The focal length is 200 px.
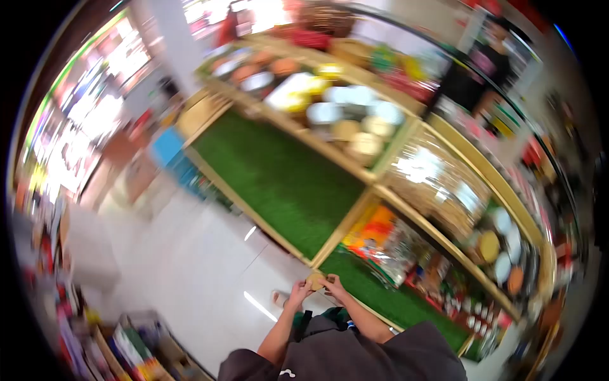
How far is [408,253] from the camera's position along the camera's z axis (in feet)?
2.600

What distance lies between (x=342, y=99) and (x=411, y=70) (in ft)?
0.986

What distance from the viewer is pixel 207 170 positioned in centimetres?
116.6

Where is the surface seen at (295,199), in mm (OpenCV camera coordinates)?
(-77, 1, 1000)

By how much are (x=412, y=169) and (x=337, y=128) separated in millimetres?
257

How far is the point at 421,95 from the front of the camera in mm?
600

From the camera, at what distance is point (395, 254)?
0.812 meters

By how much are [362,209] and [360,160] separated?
0.406 m

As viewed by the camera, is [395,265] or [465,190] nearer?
[465,190]

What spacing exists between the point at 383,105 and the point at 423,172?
0.256 metres

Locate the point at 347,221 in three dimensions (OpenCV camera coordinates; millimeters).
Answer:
(176, 105, 922)

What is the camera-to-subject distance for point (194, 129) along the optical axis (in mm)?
1236

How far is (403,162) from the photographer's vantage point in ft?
1.770

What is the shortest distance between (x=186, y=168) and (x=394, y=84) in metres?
1.421

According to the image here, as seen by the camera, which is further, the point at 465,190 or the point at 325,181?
the point at 325,181

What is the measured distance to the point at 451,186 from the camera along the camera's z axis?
0.489m

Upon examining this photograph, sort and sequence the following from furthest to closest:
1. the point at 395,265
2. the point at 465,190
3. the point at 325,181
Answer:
the point at 325,181, the point at 395,265, the point at 465,190

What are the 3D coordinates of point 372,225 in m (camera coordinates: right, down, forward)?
(0.294, 0.123, 0.889)

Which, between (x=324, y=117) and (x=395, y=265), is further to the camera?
(x=395, y=265)

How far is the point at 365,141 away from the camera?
513 millimetres

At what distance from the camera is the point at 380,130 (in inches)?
19.85

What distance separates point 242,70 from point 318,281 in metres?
0.900

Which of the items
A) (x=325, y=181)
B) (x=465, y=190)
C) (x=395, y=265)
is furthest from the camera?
(x=325, y=181)
